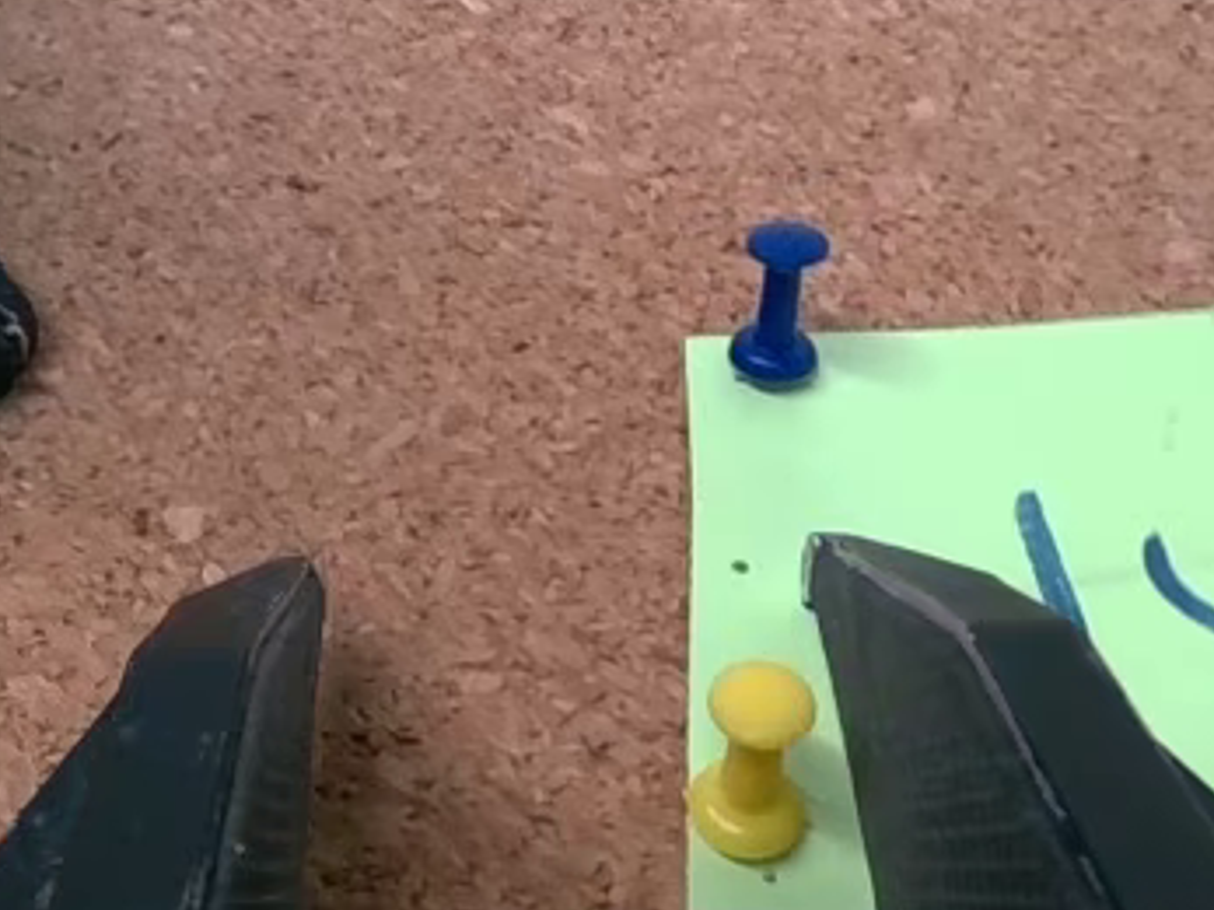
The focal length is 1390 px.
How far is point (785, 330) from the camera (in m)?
0.119
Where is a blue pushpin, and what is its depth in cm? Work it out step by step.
Pixel: (774, 295)
Endpoints: (770, 390), (785, 223)
Size in pixels = √((785 - 770)² + (390 - 223)²) = 168 px
True size ≈ 1.4 cm
Depth = focal length × true size / size in pixels = 1390 × 1.4 / 168 = 11.6 cm
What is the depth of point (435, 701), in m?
0.107
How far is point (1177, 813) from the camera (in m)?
0.070
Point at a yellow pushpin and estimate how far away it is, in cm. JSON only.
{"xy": [753, 757], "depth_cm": 9.0}
